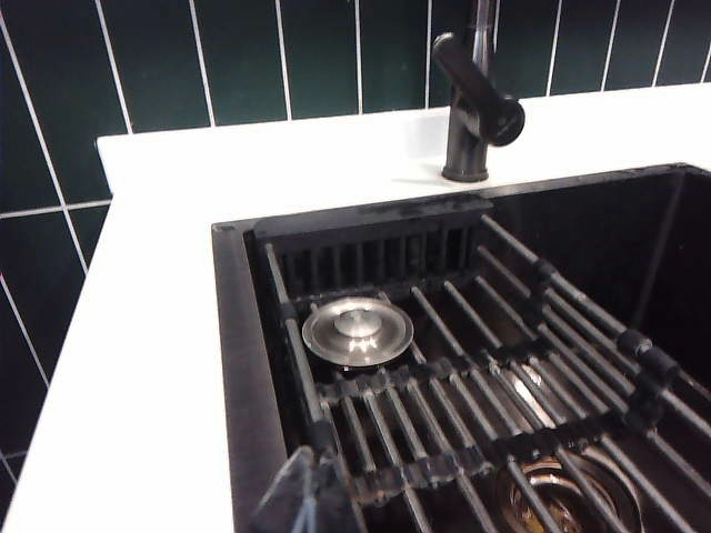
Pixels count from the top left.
Tell me the distance from the camera to point (x=266, y=62).
(a) 0.50 metres
(b) 1.05 metres

a

I'd like to know the distance between point (x=266, y=62) and point (x=43, y=124).
(a) 0.10 metres
(b) 0.21 metres
(c) 0.05 metres
(d) 0.46 metres

b

Looking at this photo, what's the depth of point (x=239, y=20)?
(a) 0.47 metres
(b) 0.84 metres
(c) 2.65 metres
(d) 1.49 metres

a

